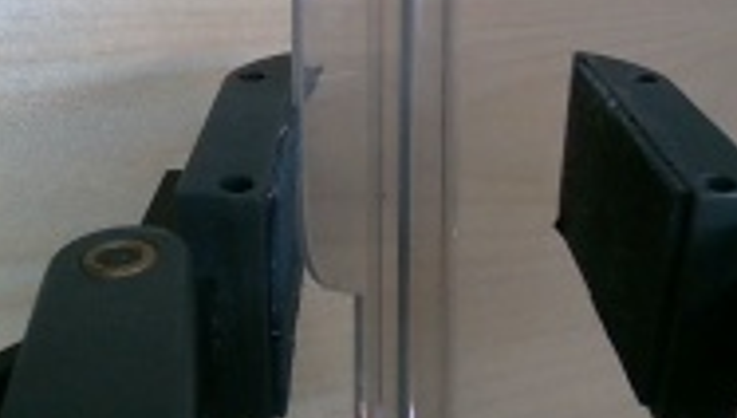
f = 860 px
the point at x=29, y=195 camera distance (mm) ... 111
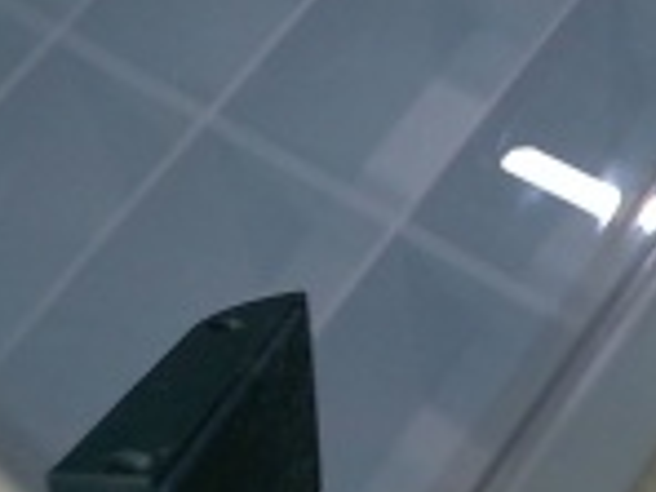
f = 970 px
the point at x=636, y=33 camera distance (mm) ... 187
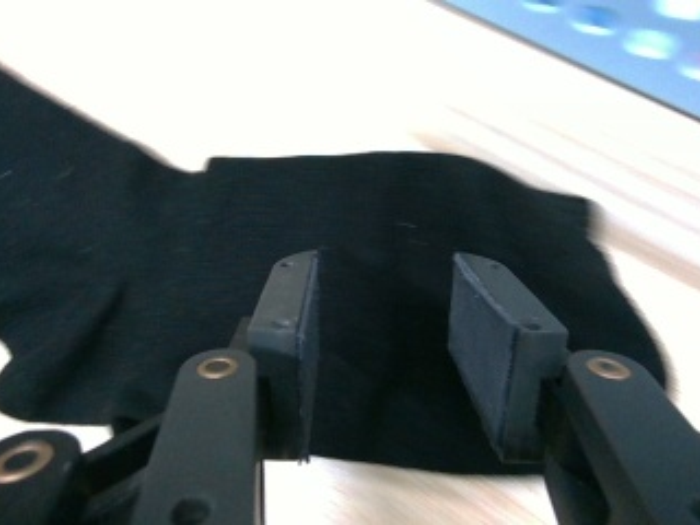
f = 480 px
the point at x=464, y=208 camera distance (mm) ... 130
